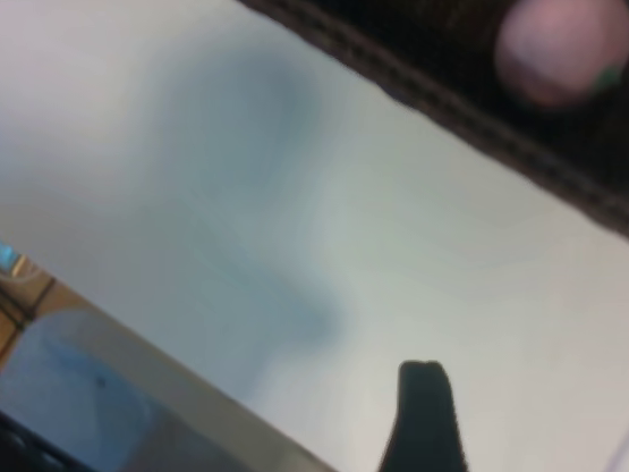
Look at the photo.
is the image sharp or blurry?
Blurry
If I'm looking through this camera, how far away is the peach at pixel (561, 38)? Measure in inches. Just the number.
11
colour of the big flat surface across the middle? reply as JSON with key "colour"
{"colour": "white"}
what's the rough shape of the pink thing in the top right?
Round, roughly a ball
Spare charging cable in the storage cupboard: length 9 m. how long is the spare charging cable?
9 m
